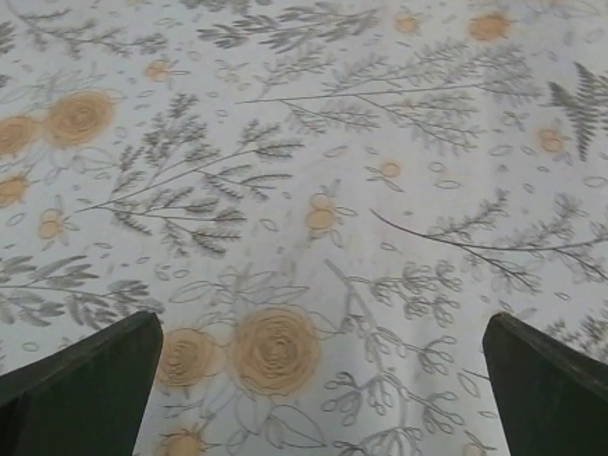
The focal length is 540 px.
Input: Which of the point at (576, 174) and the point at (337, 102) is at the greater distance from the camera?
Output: The point at (337, 102).
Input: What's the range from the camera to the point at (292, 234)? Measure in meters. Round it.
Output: 0.25 m.
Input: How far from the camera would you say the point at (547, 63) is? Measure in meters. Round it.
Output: 0.28 m.
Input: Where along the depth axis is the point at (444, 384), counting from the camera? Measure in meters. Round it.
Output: 0.21 m.
